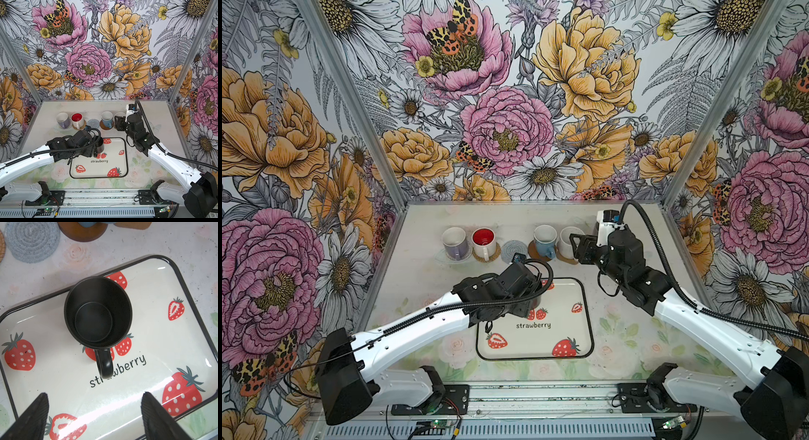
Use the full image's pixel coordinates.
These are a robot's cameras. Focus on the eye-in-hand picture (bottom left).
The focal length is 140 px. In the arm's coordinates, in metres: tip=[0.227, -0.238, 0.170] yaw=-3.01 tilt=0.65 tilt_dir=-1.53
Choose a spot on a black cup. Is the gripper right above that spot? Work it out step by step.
Black cup: pixel (98, 311)
Where the gripper would land: (88, 370)
Offset right in the picture ≈ 0.017 m
Offset up in the picture ≈ 0.097 m
Picture right, in the arm's axes = (cos(yaw), sin(yaw)) = (cos(-3.01), sin(-3.01)) = (-0.991, -0.131)
Picture up, in the arm's axes = (-sin(yaw), cos(yaw)) = (0.131, -0.991)
Move = offset right · picture right + offset up · picture up = 0.017 · (-0.991, -0.131) + 0.097 · (0.131, -0.991) = (-0.004, -0.098) m
New position = tip + move = (0.227, -0.238) + (-0.004, -0.098) = (0.223, -0.336) m
Length of the move = √((-0.004)² + (-0.098)²) = 0.098 m
Lined up (within 0.02 m)? 0.098 ≥ 0.02, so no
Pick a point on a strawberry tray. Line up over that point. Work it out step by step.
Strawberry tray: pixel (53, 378)
Where the gripper would land: (88, 370)
Offset right in the picture ≈ -0.061 m
Offset up in the picture ≈ -0.012 m
Picture right, in the arm's axes = (cos(yaw), sin(yaw)) = (cos(-3.01), sin(-3.01)) = (-0.991, -0.131)
Picture up, in the arm's axes = (-sin(yaw), cos(yaw)) = (0.131, -0.991)
Move = offset right · picture right + offset up · picture up = -0.061 · (-0.991, -0.131) + (-0.012) · (0.131, -0.991) = (0.059, 0.020) m
New position = tip + move = (0.227, -0.238) + (0.059, 0.020) = (0.286, -0.218) m
Length of the move = √(0.059² + 0.020²) = 0.062 m
Lined up before moving (within 0.02 m)? 0.062 ≥ 0.02, so no
